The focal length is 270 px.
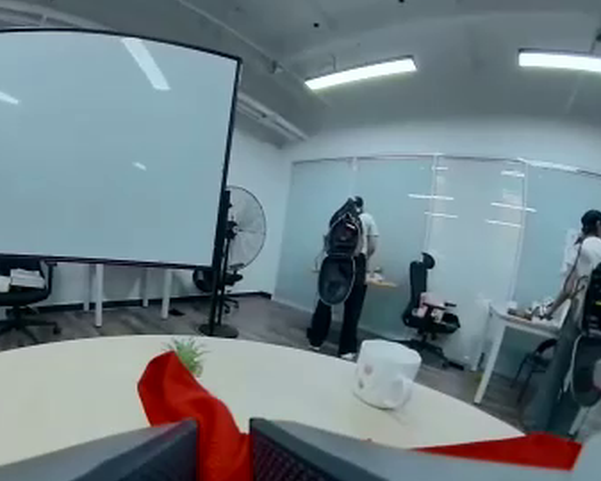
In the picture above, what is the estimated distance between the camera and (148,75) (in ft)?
2.735

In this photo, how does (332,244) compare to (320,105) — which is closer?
(332,244)

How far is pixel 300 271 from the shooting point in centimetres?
432.8

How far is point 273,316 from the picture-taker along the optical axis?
11.513 ft

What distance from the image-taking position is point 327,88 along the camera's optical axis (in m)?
4.243

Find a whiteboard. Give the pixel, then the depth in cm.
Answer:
(77,152), 71.2 cm

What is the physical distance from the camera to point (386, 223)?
146.08 inches

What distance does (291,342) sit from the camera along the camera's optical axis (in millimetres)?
2602

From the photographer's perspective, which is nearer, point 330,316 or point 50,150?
point 50,150

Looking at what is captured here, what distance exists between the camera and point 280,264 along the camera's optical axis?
14.939 ft

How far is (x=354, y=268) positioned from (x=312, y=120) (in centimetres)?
309.2

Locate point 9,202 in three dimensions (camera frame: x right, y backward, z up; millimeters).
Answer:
(-953, -578, 187)

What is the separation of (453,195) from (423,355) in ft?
6.256

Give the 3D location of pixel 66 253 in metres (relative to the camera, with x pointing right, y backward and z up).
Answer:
(-0.799, -0.705, -0.017)

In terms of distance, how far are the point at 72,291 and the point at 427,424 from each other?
3.030 m

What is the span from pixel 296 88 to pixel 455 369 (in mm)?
4263

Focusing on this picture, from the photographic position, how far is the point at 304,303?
4227 mm

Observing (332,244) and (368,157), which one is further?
(368,157)
